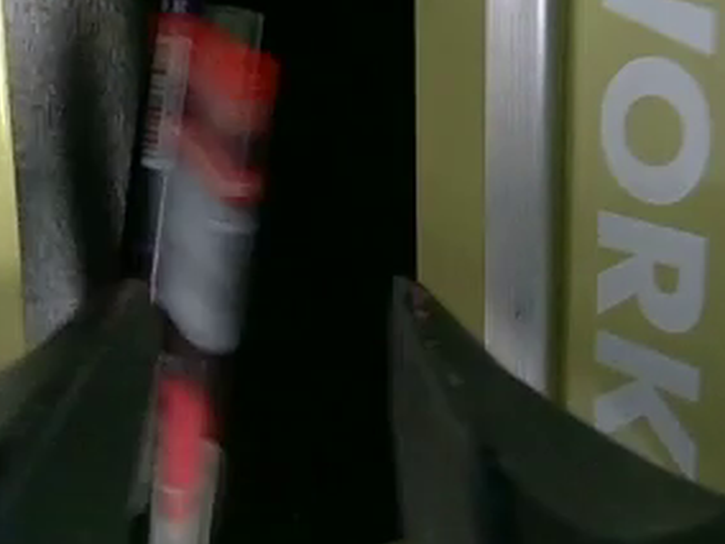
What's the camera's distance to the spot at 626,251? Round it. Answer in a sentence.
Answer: The z-distance from the camera to the spot at 626,251 is 5 inches.
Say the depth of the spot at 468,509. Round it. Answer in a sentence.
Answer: Seen from the camera, the spot at 468,509 lies at a depth of 3 inches.
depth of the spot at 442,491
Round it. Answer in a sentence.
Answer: The spot at 442,491 appears at a camera distance of 4 inches.
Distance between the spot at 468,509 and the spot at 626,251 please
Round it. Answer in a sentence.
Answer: The estimated distance from the spot at 626,251 to the spot at 468,509 is 2 inches.
